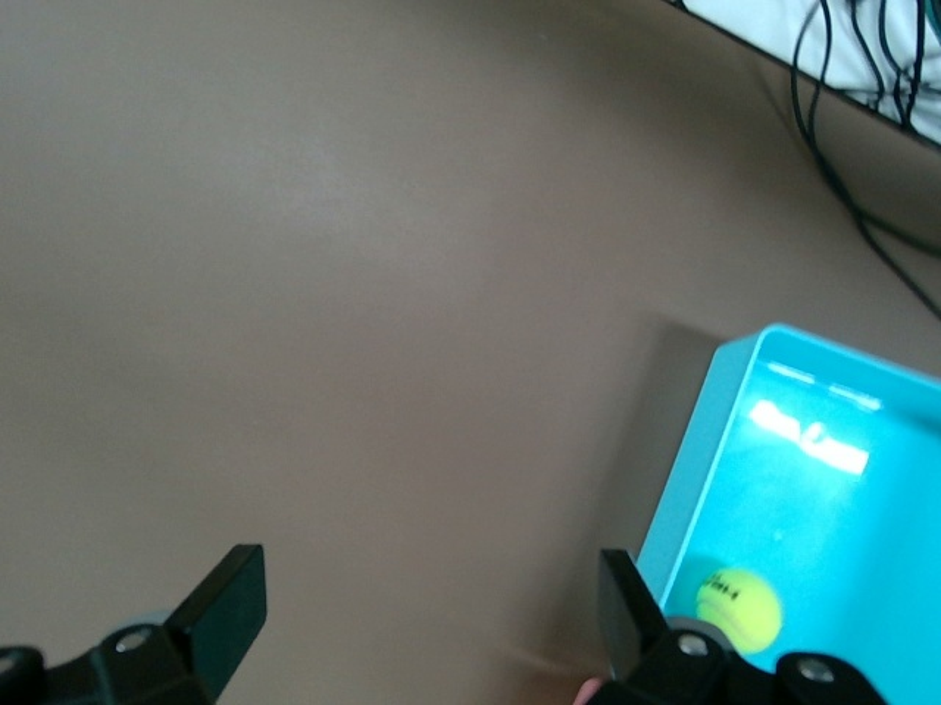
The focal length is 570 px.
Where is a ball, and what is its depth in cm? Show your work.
Position in the image: (735, 605)
Edge pixels: (722, 632), (764, 581)
Size in the image = sqrt((764 - 722)^2 + (632 - 581)^2) = 66 px
Physical size ≈ 5.6 cm
Depth = focal length * physical size / size in the image = 570 * 5.6 / 66 = 48.4 cm
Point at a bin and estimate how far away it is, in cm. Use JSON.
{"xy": [693, 469], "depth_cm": 46.2}
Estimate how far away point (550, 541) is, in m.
0.52
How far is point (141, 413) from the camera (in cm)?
52.1
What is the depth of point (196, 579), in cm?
51.5
